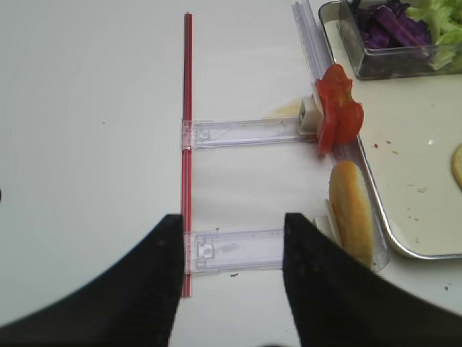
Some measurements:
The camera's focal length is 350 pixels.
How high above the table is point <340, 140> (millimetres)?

31

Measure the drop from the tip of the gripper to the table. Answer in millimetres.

211

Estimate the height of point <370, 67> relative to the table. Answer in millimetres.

18

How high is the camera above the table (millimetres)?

327

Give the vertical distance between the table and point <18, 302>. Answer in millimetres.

0

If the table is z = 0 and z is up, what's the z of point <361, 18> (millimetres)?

29

